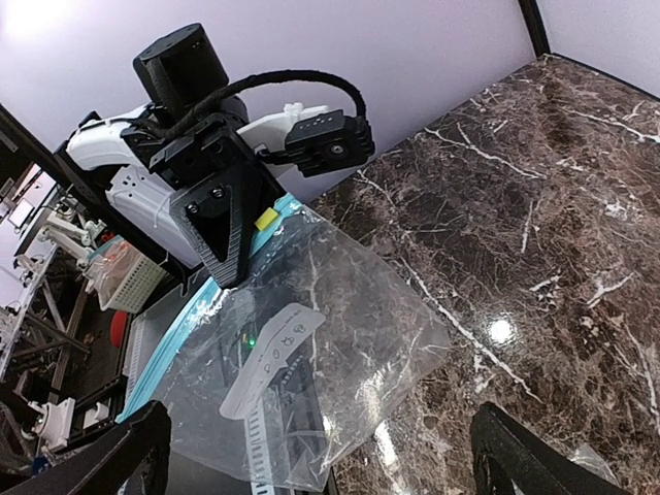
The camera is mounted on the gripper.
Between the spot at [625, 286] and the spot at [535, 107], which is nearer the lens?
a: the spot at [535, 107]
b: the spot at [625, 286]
b
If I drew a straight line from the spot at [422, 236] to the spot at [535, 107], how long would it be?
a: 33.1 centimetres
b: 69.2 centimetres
a
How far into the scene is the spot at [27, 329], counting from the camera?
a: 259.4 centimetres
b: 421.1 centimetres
a
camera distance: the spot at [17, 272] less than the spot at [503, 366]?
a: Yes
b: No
b
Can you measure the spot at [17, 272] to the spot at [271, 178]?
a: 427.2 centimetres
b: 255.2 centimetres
a
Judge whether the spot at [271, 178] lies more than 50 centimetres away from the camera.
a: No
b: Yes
a
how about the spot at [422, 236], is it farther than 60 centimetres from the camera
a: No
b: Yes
a
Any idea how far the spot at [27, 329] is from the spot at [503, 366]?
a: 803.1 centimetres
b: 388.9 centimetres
b
